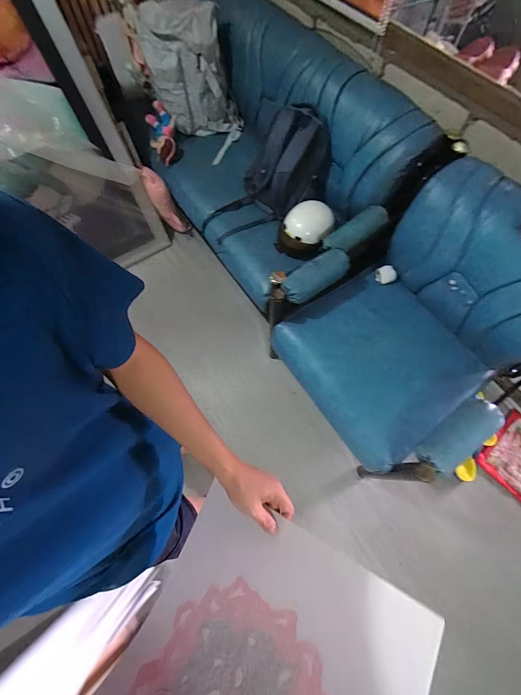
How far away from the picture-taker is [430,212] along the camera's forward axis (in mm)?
954

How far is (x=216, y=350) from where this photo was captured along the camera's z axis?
159.8 centimetres

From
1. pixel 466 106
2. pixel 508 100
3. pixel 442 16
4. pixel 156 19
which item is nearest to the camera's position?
pixel 508 100

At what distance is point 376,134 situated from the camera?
3.356 feet

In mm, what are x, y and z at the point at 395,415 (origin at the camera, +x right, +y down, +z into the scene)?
(441, 221, 989)

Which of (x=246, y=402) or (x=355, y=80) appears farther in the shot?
(x=246, y=402)

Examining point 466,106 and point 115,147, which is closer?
point 466,106

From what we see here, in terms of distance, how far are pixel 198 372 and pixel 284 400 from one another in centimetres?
44.5

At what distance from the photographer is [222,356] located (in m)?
1.579

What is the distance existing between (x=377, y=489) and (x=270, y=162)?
1.429 meters

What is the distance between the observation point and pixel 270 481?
1.614 feet

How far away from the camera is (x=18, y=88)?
108.8 cm

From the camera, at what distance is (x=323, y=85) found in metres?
1.100

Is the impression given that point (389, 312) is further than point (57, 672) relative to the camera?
Yes

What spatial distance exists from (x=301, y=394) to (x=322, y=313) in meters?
0.482

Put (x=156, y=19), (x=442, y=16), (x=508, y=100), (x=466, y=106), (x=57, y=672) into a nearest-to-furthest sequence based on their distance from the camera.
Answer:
1. (x=57, y=672)
2. (x=508, y=100)
3. (x=466, y=106)
4. (x=156, y=19)
5. (x=442, y=16)

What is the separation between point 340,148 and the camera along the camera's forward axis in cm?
111.0

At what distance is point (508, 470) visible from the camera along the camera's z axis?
4.236 ft

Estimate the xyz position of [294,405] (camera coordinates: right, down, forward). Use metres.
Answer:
(0.157, 0.267, 1.432)

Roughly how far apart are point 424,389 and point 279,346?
51.9cm

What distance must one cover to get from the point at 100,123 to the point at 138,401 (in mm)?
1406

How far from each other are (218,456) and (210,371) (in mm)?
1071

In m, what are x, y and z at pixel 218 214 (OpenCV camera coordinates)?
(-0.189, -0.605, 1.358)
